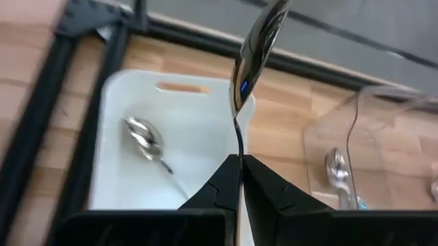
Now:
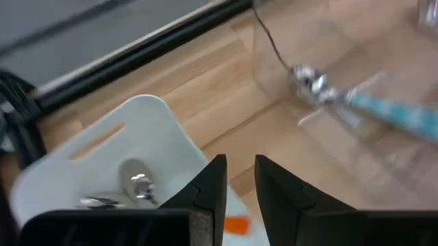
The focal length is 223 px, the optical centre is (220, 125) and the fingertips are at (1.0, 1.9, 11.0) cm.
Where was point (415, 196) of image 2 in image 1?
out of view
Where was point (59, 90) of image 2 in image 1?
[170, 28]
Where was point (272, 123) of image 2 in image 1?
[292, 174]
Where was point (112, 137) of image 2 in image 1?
[191, 94]
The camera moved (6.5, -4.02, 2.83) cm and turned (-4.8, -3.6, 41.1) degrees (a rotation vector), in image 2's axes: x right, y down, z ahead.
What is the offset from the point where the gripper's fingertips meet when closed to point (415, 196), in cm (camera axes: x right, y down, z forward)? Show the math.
Same point in image 1: out of view, so can't triangulate
Depth ~ 24.2 cm
Right of the camera ~ 21.4 cm
Down from the camera ~ 7.9 cm
From the fingertips = (right, down, depth) - fingertips = (21.4, 7.9, 24.2) - (1.0, 1.9, 11.0) = (20.4, 6.0, 13.2) cm
Would closing now pinch that exact spot? no
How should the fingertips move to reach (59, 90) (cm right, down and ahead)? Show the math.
Same point in image 1: (170, 28)
Lens distortion: small
Without the rotation = (170, 28) rotated by (4.8, 3.6, -41.1) degrees = (124, 62)
Disparity in x = 124 - 59 = 65 px
Pixels from centre = 124 - 220 = -96 px
Depth = (focal length * move right - pixels from centre * move ahead) / disparity = (223 * 6.5 - (-96) * 2.83) / 65 = (1449.5 - (-271.68)) / 65 = 1721.18 / 65 = 26.5 cm
Right of the camera ~ -19.4 cm
Down from the camera ~ -4.2 cm
From the fingertips = (right, down, depth) - fingertips = (-19.4, -4.2, 26.5) - (1.0, 1.9, 11.0) = (-20.4, -6.1, 15.5) cm
Would closing now pinch that exact spot? no
